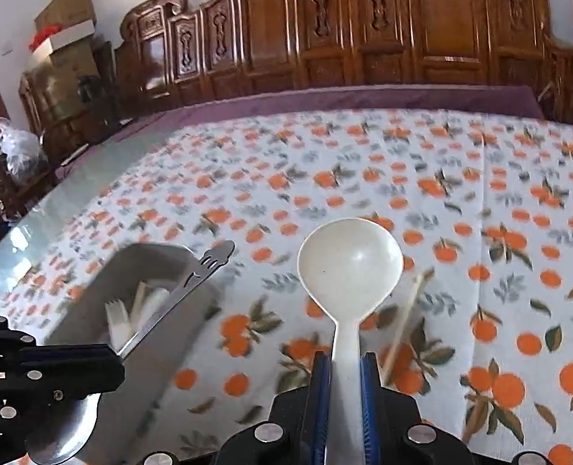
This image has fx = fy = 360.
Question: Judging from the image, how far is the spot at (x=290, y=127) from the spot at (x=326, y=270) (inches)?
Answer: Roughly 20.9 inches.

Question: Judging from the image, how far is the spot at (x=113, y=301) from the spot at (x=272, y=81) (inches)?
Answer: Roughly 50.5 inches.

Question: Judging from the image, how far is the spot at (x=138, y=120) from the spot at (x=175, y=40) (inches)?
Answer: Roughly 18.8 inches.

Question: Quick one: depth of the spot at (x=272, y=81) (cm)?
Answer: Looks like 139.9 centimetres.

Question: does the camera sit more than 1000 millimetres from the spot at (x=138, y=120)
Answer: yep

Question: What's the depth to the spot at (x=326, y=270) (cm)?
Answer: Roughly 18.2 centimetres.

